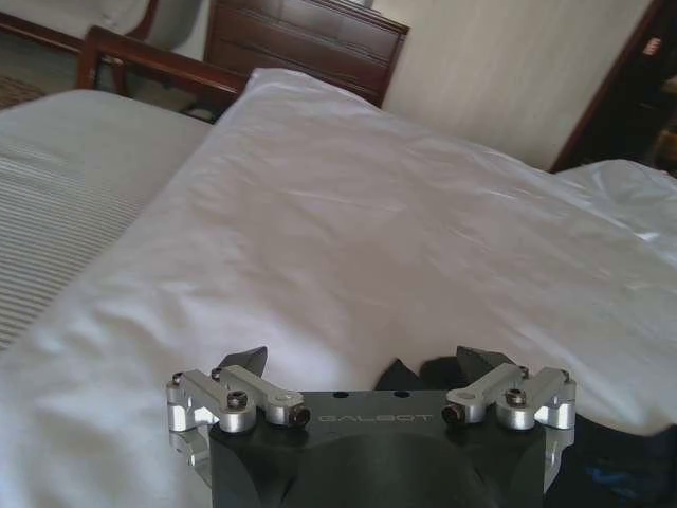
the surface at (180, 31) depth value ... 258.4 cm
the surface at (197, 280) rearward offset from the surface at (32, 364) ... 9.4 cm
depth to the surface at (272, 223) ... 45.9 cm
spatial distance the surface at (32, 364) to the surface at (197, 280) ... 12.2 cm
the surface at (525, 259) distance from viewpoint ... 60.2 cm
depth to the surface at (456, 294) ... 44.8 cm
